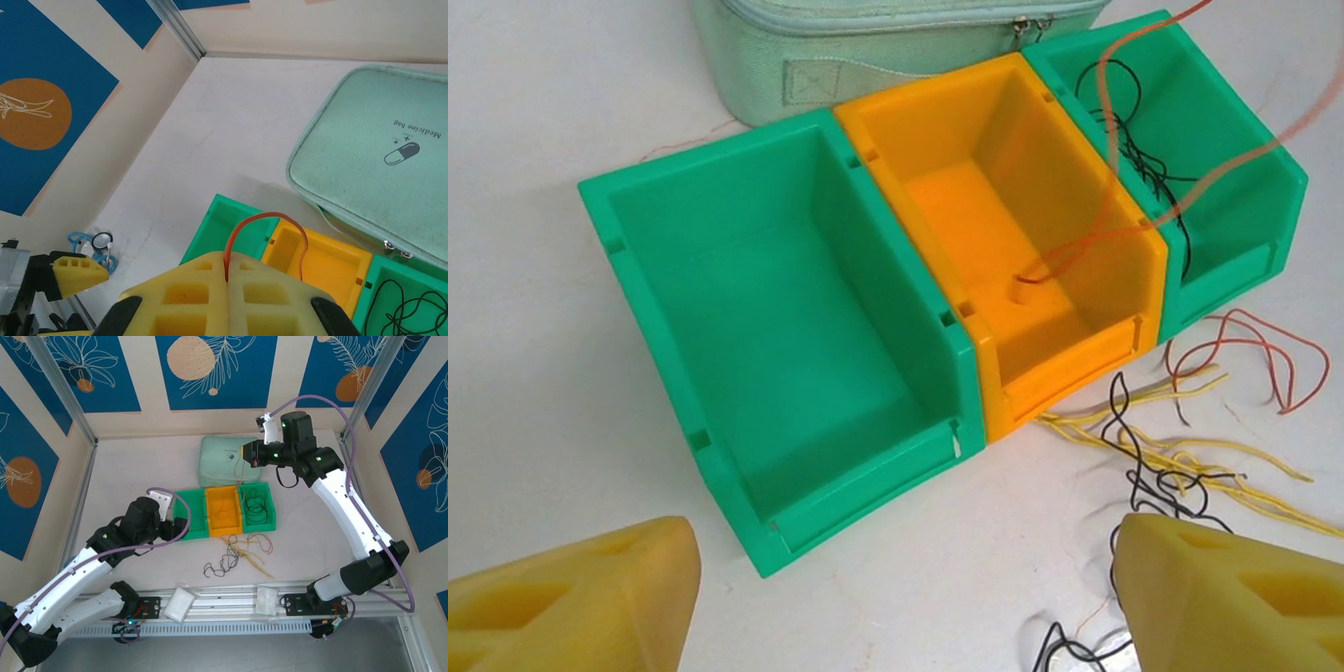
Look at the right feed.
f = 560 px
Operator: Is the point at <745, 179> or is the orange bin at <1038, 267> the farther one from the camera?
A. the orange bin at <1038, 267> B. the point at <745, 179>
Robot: A.
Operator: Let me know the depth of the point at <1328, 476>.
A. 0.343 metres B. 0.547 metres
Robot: A.
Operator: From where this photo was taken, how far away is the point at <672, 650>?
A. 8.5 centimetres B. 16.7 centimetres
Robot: A.
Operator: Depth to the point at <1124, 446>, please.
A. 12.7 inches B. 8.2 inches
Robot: A.
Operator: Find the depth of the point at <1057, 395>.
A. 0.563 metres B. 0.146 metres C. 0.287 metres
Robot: C.
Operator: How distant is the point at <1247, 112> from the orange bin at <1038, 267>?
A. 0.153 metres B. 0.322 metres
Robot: A.
